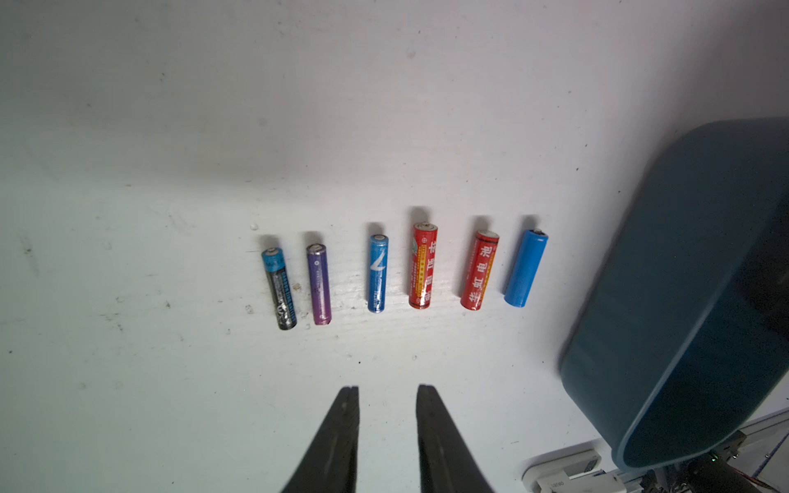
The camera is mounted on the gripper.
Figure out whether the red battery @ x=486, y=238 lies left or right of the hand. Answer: right
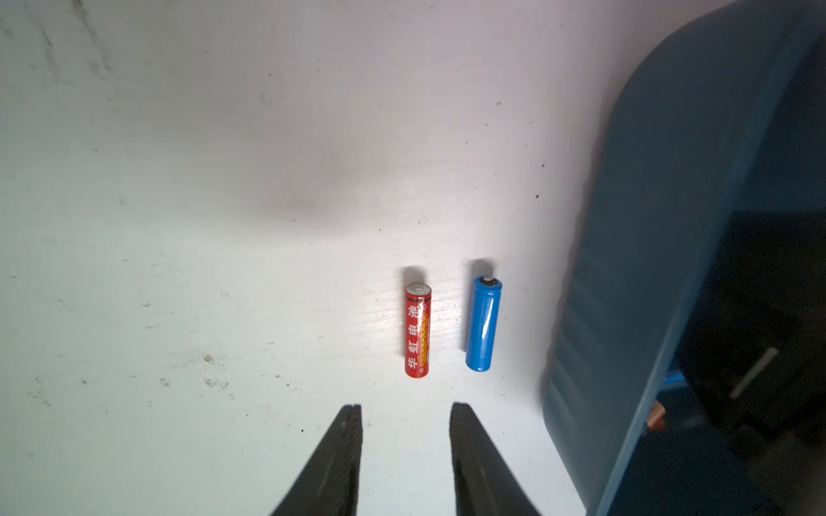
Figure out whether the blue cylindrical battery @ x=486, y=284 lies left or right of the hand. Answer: right
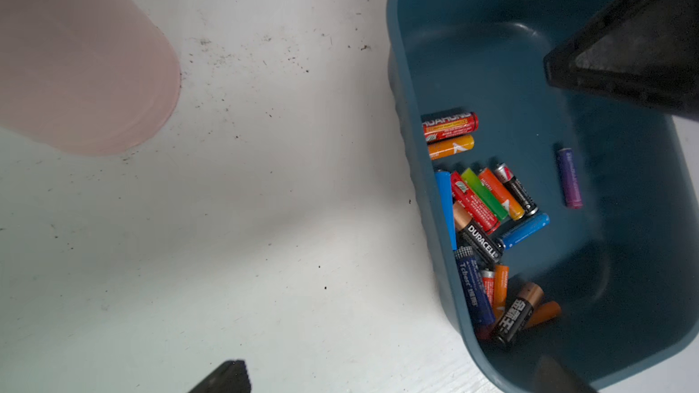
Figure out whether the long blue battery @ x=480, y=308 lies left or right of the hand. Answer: right
